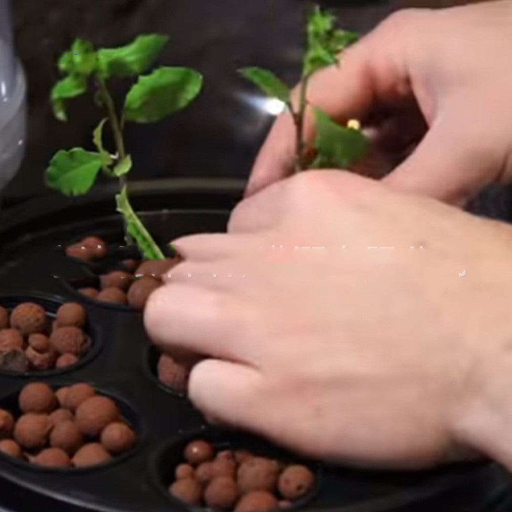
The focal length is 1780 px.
From the lens, the brown clay pebble at (96, 414) is about 73.3 cm away.
Taking depth into account, the young plant sprout at (134, 109) and the plant stem at (116, 139) are 2.5 cm apart.
The camera is separated from the young plant sprout at (134, 109) by 79.7 cm.
